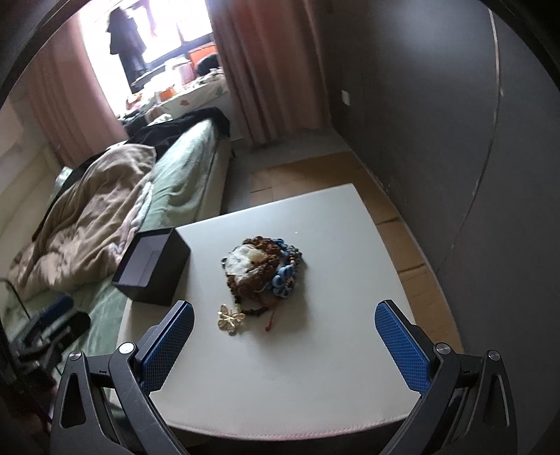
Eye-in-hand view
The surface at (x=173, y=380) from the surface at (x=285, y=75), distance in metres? 1.646 m
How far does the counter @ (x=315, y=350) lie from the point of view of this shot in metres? 0.208 m
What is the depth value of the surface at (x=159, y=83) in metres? 1.540 m
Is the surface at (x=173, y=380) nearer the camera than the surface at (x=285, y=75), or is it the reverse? the surface at (x=173, y=380)
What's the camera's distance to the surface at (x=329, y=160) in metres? 1.250 m
